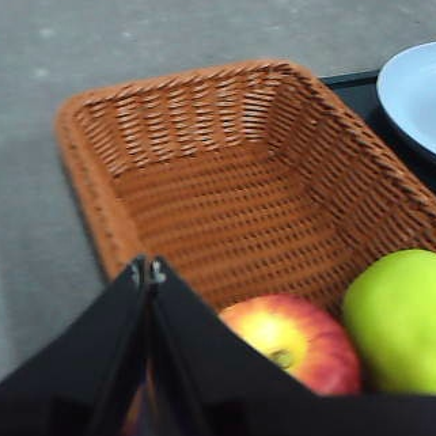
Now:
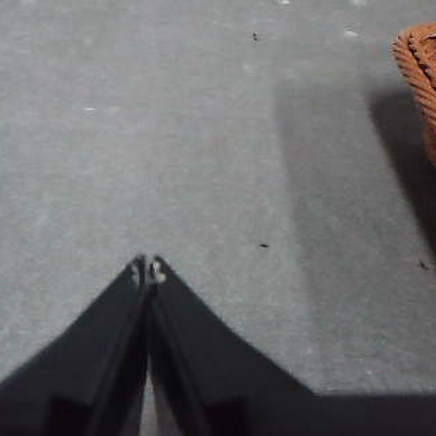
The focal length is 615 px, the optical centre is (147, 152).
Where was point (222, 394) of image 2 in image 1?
on the gripper
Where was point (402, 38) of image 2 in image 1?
[63, 112]
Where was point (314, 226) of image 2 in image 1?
[20, 295]
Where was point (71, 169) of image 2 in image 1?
out of view
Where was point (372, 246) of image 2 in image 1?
[66, 301]
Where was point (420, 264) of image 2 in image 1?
hidden
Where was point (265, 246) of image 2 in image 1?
out of view
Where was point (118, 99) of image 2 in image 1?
out of view
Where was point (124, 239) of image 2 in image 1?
out of view
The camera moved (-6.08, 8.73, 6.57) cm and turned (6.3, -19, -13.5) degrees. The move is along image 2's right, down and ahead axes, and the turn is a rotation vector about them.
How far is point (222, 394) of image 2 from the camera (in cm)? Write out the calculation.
Same point in image 1: it moves with the camera, so can't triangulate
Depth ≈ 7.7 cm
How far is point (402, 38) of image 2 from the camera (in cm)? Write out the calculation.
Same point in image 1: (63, 112)
Lens distortion: small
Corrected for the turn = (63, 112) rotated by (-6.3, 19, 13.5) degrees = (271, 185)
Shift in y = 185 − 38 = 147 px
Pixels from centre = 185 − 152 = 33 px
Depth = (focal length × move down − pixels from centre × move ahead) ÷ shift = (615 × 8.73 − 33 × 6.57) ÷ 147 = (5368.95 − 216.81) ÷ 147 = 5152.14 ÷ 147 = 35.0 cm
